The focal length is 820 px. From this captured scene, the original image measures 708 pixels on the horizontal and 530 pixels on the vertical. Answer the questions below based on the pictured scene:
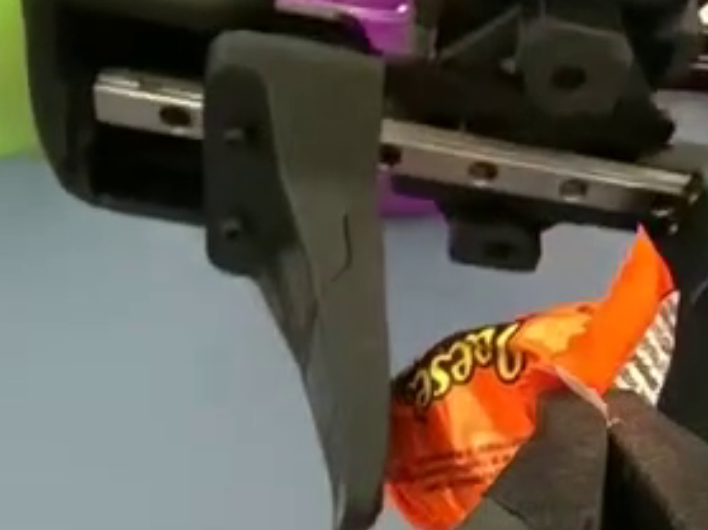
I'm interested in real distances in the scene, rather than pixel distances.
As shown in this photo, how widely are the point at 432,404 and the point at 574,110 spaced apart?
0.070 m

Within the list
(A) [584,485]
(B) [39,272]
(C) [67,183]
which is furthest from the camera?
(B) [39,272]

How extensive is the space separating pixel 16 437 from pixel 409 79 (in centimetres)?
26.2

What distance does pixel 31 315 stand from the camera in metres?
0.406

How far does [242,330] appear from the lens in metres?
0.396

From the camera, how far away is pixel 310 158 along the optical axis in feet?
0.462

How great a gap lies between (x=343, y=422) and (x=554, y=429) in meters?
0.043

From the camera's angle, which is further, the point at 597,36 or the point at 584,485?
the point at 597,36

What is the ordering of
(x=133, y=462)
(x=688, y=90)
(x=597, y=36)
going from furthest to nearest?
(x=688, y=90) → (x=133, y=462) → (x=597, y=36)

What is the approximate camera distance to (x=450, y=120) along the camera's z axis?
0.168 m

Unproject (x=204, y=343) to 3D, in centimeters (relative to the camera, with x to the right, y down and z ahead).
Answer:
(-6.5, 3.6, 39.2)

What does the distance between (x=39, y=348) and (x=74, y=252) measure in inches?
2.49

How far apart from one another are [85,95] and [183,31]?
24 millimetres

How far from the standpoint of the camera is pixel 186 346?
0.391 meters

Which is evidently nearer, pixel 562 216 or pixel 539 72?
pixel 539 72

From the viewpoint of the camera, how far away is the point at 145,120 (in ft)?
0.537

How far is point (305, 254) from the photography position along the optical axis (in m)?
0.136

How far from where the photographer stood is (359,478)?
0.395ft

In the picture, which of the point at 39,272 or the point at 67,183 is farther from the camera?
the point at 39,272

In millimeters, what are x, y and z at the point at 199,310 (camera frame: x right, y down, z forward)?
(-70, 22, 407)

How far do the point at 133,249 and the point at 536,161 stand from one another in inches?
12.06

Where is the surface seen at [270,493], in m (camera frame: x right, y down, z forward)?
(-0.031, 0.090, 0.332)

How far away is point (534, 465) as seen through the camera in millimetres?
79
